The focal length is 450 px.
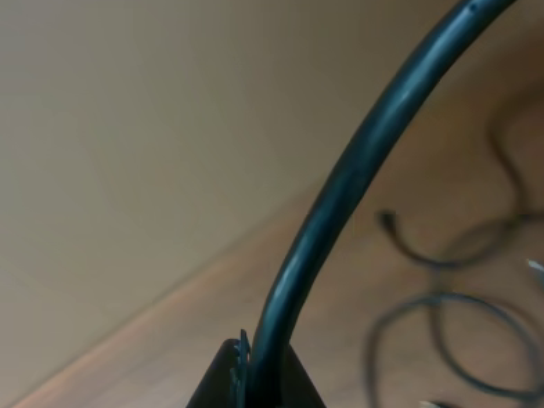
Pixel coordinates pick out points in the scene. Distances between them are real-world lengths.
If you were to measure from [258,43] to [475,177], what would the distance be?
0.30 meters

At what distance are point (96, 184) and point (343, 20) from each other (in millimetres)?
366

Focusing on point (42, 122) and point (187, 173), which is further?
point (187, 173)

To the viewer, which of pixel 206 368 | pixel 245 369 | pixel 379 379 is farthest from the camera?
pixel 206 368

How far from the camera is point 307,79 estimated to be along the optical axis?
1.833ft

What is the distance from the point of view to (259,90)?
550mm

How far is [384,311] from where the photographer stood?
0.50m

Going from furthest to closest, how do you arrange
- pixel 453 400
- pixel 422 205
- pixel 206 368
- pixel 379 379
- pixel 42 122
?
pixel 206 368
pixel 422 205
pixel 42 122
pixel 379 379
pixel 453 400

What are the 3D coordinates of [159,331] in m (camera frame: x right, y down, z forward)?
(-0.172, 0.195, 0.685)

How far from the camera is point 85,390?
70.2 cm

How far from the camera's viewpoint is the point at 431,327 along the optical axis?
46.3 cm

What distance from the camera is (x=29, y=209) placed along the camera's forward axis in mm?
563

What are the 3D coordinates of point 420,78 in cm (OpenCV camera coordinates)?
(2.3, -1.9, 6.9)

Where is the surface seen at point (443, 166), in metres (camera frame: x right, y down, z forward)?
(0.214, -0.047, 0.566)

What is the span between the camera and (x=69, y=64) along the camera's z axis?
18.54 inches

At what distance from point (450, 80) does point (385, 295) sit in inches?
12.54

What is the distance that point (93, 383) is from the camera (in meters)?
0.70

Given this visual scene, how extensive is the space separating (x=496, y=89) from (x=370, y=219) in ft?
0.78

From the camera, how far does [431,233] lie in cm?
52.5

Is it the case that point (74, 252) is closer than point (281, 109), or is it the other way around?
point (281, 109)

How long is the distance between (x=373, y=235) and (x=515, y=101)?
0.795ft

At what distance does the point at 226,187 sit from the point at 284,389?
1.852 ft

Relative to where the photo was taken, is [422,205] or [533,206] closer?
[533,206]
